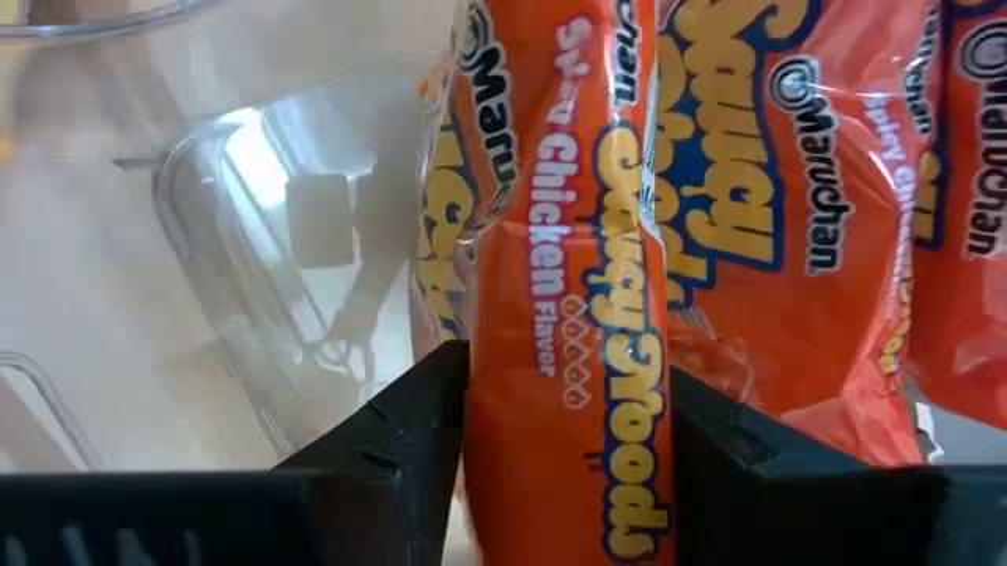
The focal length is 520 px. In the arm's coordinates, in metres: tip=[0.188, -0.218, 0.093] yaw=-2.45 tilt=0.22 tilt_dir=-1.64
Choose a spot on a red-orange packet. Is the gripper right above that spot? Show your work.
Red-orange packet: pixel (575, 316)
Going straight down, the gripper lands at: (546, 367)
Offset right in the picture ≈ -0.005 m (measured in the arm's xy plane; from this camera angle, the point appears right of the landing spot)
Offset up in the picture ≈ 0.020 m
Picture right, in the arm's axes = (cos(yaw), sin(yaw)) = (cos(-2.45), sin(-2.45)) = (-0.770, -0.638)
Picture up, in the arm's axes = (-sin(yaw), cos(yaw)) = (0.638, -0.770)
Move = offset right × picture right + offset up × picture up = -0.005 × (-0.770, -0.638) + 0.020 × (0.638, -0.770) = (0.017, -0.012) m
Goal = tip + move = (0.188, -0.218) + (0.017, -0.012) = (0.205, -0.230) m
Distance to move = √(0.017² + (-0.012)²) = 0.021 m
Lined up (within 0.02 m)? 0.021 ≥ 0.02, so no
